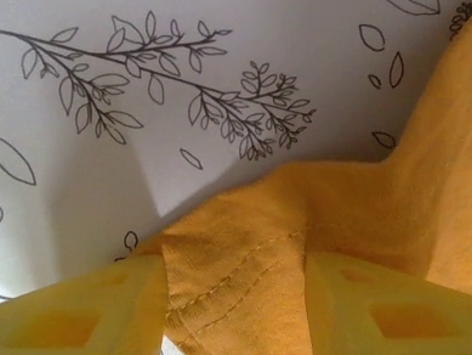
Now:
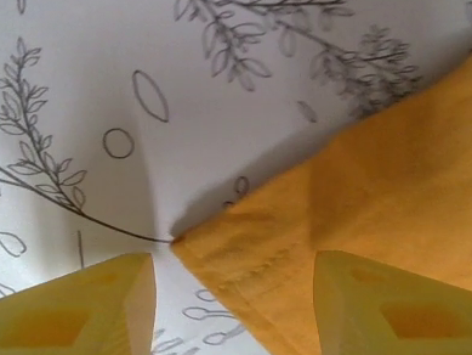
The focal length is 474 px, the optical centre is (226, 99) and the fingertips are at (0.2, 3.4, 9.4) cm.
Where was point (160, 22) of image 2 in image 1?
[8, 82]
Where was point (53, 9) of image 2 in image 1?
out of view
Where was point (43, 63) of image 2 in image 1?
out of view
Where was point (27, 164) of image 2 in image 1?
out of view
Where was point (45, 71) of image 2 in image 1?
out of view
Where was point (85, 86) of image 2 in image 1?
out of view
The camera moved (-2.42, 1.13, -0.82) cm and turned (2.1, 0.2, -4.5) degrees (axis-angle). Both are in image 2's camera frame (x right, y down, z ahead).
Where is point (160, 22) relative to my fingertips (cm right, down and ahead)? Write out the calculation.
Same point in image 1: (8, 82)
Lens distortion: small
Without the rotation = (8, 82) rotated by (-2.1, -0.2, 4.5) degrees = (8, 82)
Shift in x = 8 - 160 = -152 px
Pixels from centre = 8 - 226 = -218 px
Depth = (focal length * move right - pixels from centre * move ahead) / shift = (474 * (-2.42) - (-218) * (-0.82)) / (-152) = (-1147.08 - 178.76) / (-152) = -1325.84 / (-152) = 8.7 cm
Right of the camera = (x - centre x) * depth / focal length = (160 - 226) * 8.7 / 474 = -1.2 cm
Down from the camera = (y - centre y) * depth / focal length = (22 - 99) * 8.7 / 474 = -1.4 cm
Offset = (right, down, depth) - fingertips = (-1.2, -1.4, 8.7) - (0.2, 3.4, 9.4) = (-1.4, -4.8, -0.7) cm
If I closed now, would that point be between the fingertips? no
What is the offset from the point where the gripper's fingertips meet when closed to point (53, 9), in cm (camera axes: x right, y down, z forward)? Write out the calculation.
Same point in image 1: out of view, so can't triangulate
Depth ≈ 8.2 cm
Right of the camera = (x - centre x) * depth / focal length = (53 - 226) * 8.2 / 474 = -3.0 cm
Down from the camera = (y - centre y) * depth / focal length = (9 - 99) * 8.2 / 474 = -1.6 cm
Offset = (right, down, depth) - fingertips = (-3.0, -1.6, 8.2) - (0.2, 3.4, 9.4) = (-3.2, -5.0, -1.2) cm
If I closed now, would that point be between the fingertips? no
